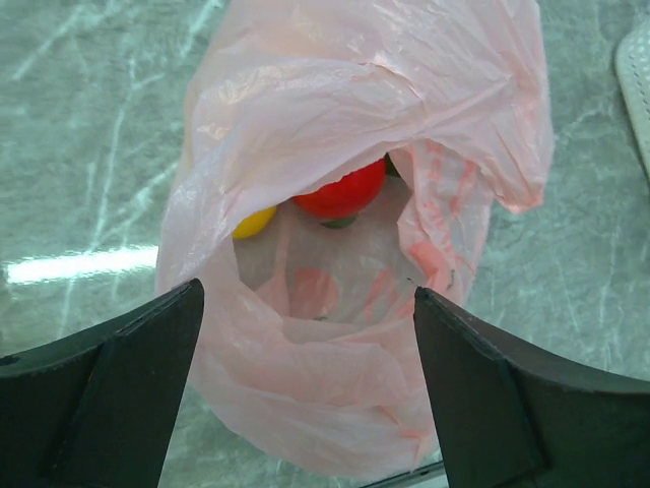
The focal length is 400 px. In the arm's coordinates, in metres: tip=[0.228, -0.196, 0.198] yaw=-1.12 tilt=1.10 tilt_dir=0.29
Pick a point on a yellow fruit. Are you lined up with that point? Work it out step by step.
Yellow fruit: at (256, 223)
Going straight down, the gripper lands at: (248, 309)
Error right in the picture: about 0.001 m
Error up in the picture: about 0.065 m
Picture right, in the arm's axes = (cos(yaw), sin(yaw)) = (cos(-1.12), sin(-1.12)) = (0.436, -0.900)
Picture up, in the arm's axes = (-sin(yaw), cos(yaw)) = (0.900, 0.436)
Move = error right * picture right + error up * picture up = 0.001 * (0.436, -0.900) + 0.065 * (0.900, 0.436) = (0.059, 0.027) m
New position = tip + move = (0.228, -0.196) + (0.059, 0.027) = (0.287, -0.169) m
Distance to move = sqrt(0.059^2 + 0.027^2) = 0.065 m
Lined up (within 0.02 m)? 0.065 >= 0.02, so no
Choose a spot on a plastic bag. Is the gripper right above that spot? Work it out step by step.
Plastic bag: at (463, 104)
Going straight down, the gripper lands at: (248, 309)
Error right in the picture: about 0.101 m
Error up in the picture: about 0.115 m
Picture right, in the arm's axes = (cos(yaw), sin(yaw)) = (cos(-1.12), sin(-1.12)) = (0.436, -0.900)
Picture up, in the arm's axes = (-sin(yaw), cos(yaw)) = (0.900, 0.436)
Move = error right * picture right + error up * picture up = 0.101 * (0.436, -0.900) + 0.115 * (0.900, 0.436) = (0.148, -0.041) m
New position = tip + move = (0.228, -0.196) + (0.148, -0.041) = (0.376, -0.237) m
Distance to move = sqrt(0.148^2 + (-0.041)^2) = 0.154 m
Lined up (within 0.02 m)? 0.154 >= 0.02, so no
